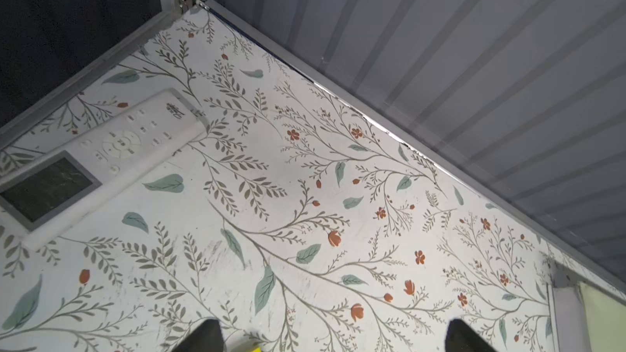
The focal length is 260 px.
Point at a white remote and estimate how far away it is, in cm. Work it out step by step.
Location: (41, 199)
Opposite edges: (75, 137), (109, 199)
Size in the image = √((109 − 75)² + (199 − 137)²) = 71 px
Physical size ≈ 5.5 cm
Depth = focal length × physical size ÷ size in the image = 260 × 5.5 ÷ 71 = 20.1 cm
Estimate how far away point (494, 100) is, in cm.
35.1
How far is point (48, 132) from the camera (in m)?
0.223
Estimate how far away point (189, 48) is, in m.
0.309
